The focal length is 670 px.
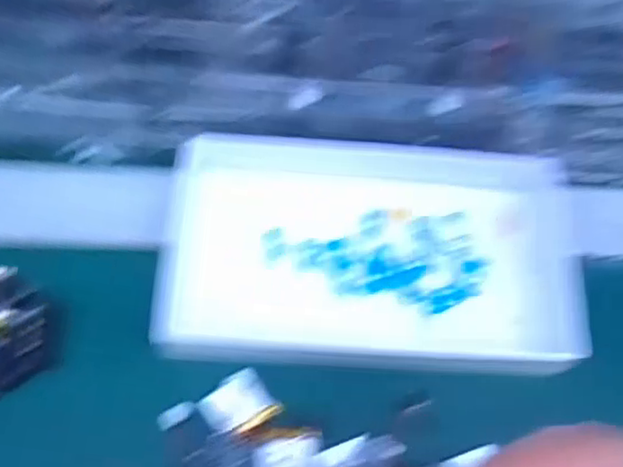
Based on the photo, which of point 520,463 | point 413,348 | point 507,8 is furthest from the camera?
point 413,348

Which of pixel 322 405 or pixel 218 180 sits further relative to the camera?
pixel 218 180

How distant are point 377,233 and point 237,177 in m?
0.072

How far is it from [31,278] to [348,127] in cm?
16.8

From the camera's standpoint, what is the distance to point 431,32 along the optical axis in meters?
0.281

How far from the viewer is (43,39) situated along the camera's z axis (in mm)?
300

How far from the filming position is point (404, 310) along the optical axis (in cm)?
30.9

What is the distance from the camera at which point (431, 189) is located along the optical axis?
333 millimetres

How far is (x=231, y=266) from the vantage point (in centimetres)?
30.8

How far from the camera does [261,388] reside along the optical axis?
0.283 meters

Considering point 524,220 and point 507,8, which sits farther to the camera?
point 524,220

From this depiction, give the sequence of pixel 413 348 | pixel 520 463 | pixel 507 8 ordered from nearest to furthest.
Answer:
pixel 520 463 < pixel 507 8 < pixel 413 348

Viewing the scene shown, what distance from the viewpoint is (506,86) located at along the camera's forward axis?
0.988 ft

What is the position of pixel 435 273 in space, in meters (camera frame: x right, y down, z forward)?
(0.059, 0.019, 0.317)

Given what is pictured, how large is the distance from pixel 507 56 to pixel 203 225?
15.5 centimetres

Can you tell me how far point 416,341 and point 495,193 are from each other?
0.087m

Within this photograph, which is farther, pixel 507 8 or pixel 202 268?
pixel 202 268

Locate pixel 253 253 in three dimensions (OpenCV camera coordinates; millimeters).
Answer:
(-27, 9, 313)

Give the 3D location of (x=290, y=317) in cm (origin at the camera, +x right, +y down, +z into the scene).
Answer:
(-0.9, 3.8, 30.2)

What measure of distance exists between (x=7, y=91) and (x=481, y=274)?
24.4cm

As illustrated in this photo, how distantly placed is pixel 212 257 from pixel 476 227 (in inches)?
5.05

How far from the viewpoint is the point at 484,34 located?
0.913 feet

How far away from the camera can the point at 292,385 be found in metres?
0.285
